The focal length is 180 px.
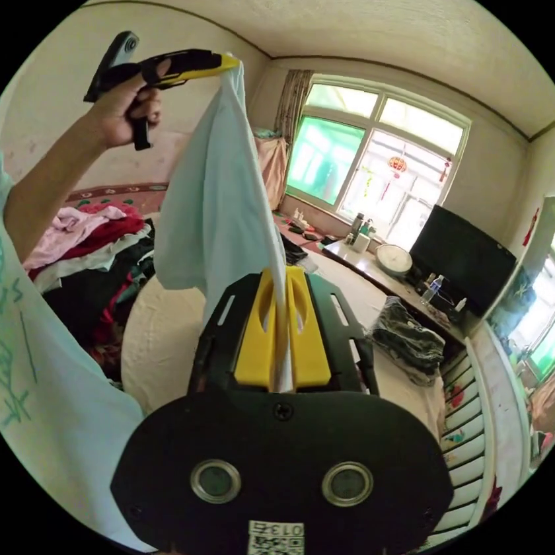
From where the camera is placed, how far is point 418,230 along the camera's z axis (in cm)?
156.5

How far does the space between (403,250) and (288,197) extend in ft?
4.686

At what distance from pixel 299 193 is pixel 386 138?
4.061ft

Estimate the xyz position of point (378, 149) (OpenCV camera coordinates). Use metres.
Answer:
(1.113, -1.397, 1.558)

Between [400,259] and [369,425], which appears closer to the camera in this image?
[369,425]

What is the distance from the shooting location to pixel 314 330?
0.252ft

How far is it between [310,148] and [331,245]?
4.576ft

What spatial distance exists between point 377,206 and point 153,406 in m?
2.283

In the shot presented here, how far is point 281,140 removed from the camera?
1792mm

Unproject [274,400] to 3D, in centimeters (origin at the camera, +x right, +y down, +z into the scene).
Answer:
(-0.1, 3.7, 4.9)

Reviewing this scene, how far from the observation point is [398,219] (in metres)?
1.665

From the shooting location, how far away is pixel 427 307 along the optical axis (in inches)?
45.29

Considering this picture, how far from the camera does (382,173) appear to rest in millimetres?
1630

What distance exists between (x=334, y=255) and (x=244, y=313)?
1359 millimetres

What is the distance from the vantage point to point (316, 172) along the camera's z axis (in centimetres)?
200.9

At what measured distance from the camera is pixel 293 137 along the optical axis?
1.857m

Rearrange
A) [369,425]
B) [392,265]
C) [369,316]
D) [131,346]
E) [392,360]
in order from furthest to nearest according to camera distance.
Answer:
[392,265], [369,316], [392,360], [131,346], [369,425]

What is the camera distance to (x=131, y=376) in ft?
1.123

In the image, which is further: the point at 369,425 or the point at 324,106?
the point at 324,106

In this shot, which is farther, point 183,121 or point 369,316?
point 183,121

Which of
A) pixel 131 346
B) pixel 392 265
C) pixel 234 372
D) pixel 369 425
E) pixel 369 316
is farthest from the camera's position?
pixel 392 265

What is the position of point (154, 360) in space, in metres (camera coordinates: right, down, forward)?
(-0.329, 0.224, 0.404)
